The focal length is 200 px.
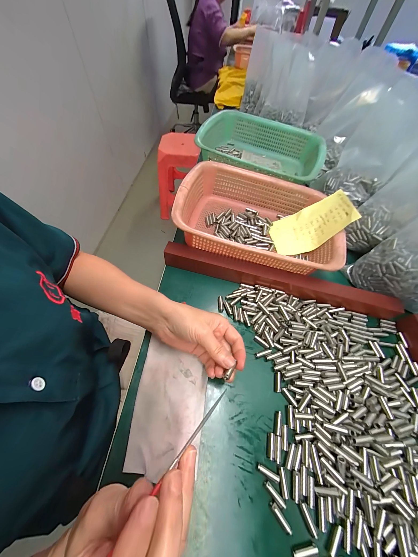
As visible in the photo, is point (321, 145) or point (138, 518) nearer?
point (138, 518)

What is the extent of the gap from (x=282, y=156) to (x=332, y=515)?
0.70 metres

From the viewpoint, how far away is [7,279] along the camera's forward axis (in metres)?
0.16

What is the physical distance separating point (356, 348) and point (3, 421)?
1.300 ft

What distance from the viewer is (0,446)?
13.0 cm

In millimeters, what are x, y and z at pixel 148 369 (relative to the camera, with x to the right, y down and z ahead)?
(-80, 120, 262)

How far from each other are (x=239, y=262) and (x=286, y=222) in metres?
0.19

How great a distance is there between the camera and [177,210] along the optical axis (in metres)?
0.32

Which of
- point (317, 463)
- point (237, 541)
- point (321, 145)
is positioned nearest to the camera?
point (237, 541)

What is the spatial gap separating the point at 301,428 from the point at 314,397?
0.132ft

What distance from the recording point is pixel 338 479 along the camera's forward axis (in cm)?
21.1

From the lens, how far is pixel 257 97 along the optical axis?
2.382 feet

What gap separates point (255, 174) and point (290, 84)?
37.3cm

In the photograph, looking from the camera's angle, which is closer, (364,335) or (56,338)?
(56,338)

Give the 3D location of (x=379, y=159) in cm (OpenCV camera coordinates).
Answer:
(32.7, -22.9, 38.1)

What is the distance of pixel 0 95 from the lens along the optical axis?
1072 millimetres

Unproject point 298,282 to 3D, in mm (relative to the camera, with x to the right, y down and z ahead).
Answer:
(149, 6, 332)

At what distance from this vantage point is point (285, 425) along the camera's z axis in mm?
243

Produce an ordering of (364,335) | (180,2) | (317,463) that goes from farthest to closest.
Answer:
1. (180,2)
2. (364,335)
3. (317,463)

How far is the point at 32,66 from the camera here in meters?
0.98

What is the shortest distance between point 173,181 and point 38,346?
1734 mm

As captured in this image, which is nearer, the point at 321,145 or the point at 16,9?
the point at 321,145

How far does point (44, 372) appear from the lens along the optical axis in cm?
16.2
